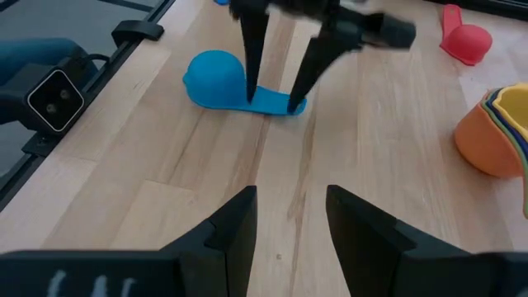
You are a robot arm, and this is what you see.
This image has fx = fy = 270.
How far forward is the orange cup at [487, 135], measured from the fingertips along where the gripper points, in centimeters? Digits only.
13.8

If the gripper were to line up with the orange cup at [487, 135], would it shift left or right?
right

